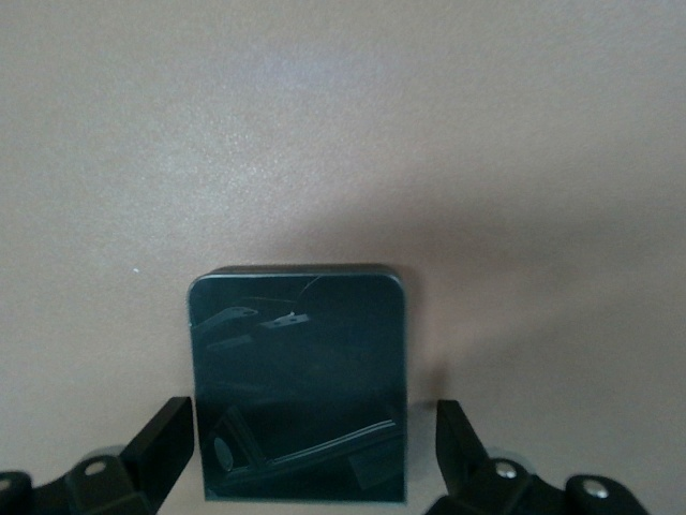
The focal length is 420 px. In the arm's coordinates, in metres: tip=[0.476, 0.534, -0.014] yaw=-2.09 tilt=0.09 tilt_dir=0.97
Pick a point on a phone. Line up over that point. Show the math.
Phone: pixel (298, 385)
Going straight down, the gripper lands at: (318, 410)
Error right in the image ≈ -0.003 m
Error up in the image ≈ 0.020 m
Image right, in the arm's axes = (cos(yaw), sin(yaw)) = (cos(-2.09), sin(-2.09)) = (-0.496, -0.868)
Image up, in the arm's axes = (-sin(yaw), cos(yaw)) = (0.868, -0.496)
Move = error right × image right + error up × image up = -0.003 × (-0.496, -0.868) + 0.020 × (0.868, -0.496) = (0.019, -0.007) m
Goal = tip + move = (0.476, 0.534) + (0.019, -0.007) = (0.495, 0.527) m
Distance to move = √(0.019² + (-0.007)²) = 0.02025 m
Already lined up (within 0.02 m)? 0.02025 ≥ 0.02, so no
